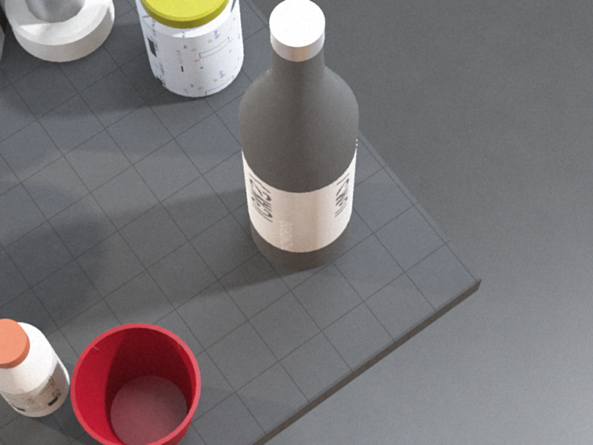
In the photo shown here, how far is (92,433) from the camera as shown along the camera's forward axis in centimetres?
85.4

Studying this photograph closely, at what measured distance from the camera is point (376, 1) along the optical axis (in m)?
2.02

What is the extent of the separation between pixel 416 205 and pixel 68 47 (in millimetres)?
299

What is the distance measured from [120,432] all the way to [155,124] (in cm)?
24.6

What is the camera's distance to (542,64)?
1979 millimetres

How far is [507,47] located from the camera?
1.99 m

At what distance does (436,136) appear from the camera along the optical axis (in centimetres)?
193.6

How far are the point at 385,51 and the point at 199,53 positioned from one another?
41.56 inches

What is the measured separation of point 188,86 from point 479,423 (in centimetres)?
91.8

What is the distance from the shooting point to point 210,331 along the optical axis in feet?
3.16

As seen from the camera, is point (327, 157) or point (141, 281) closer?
point (327, 157)

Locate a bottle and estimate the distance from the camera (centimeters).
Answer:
(30, 370), 86.1 centimeters

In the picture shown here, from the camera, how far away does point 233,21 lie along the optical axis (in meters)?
0.96

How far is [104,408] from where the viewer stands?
0.92 metres

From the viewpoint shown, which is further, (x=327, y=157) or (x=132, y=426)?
(x=132, y=426)

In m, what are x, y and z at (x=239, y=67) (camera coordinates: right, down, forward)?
(-0.045, -0.122, 1.031)

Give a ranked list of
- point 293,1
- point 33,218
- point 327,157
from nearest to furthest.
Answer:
1. point 293,1
2. point 327,157
3. point 33,218

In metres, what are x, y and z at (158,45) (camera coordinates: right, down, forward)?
(-0.103, -0.131, 0.966)
